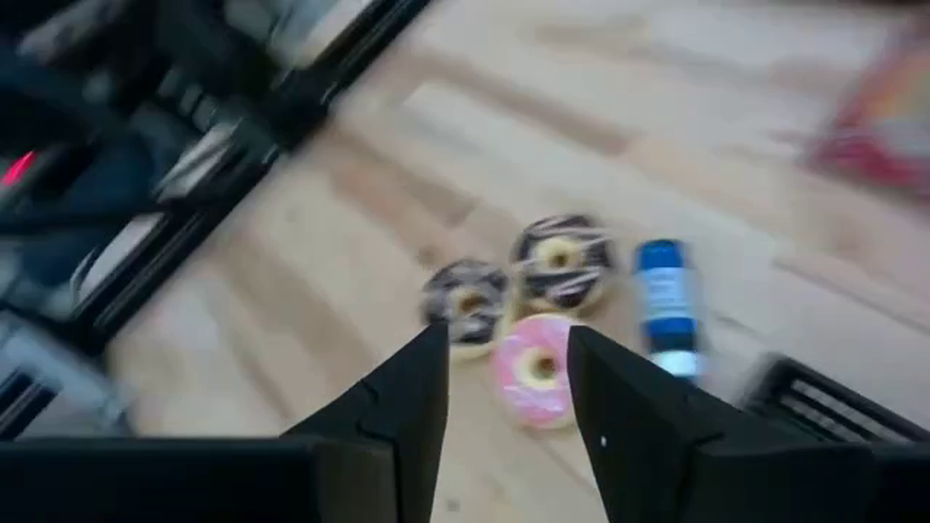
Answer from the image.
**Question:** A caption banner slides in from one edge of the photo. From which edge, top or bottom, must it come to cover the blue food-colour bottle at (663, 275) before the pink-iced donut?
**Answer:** top

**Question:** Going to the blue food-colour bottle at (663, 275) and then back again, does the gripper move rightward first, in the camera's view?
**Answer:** yes

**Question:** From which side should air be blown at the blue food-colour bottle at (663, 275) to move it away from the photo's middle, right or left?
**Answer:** left

